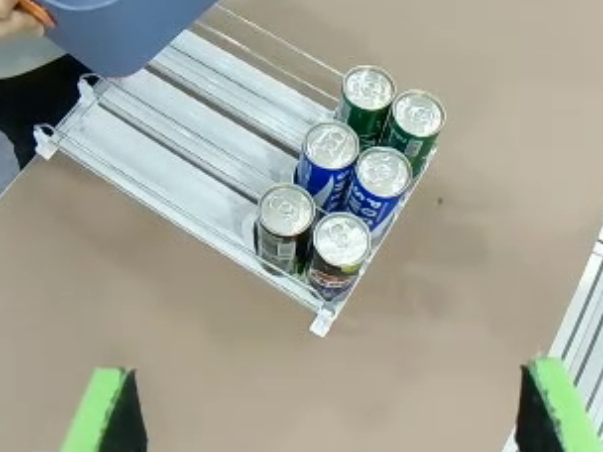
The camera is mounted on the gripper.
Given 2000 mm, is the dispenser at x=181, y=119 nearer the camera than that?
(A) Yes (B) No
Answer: (A) Yes
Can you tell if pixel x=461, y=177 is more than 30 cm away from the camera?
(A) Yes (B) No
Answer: (A) Yes
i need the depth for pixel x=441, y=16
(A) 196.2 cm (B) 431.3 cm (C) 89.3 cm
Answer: (C) 89.3 cm
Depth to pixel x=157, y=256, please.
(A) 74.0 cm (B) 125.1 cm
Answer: (A) 74.0 cm
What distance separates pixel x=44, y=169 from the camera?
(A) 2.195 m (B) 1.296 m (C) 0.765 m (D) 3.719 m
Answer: (C) 0.765 m
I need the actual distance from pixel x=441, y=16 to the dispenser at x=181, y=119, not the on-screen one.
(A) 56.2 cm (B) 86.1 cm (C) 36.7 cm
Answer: (C) 36.7 cm
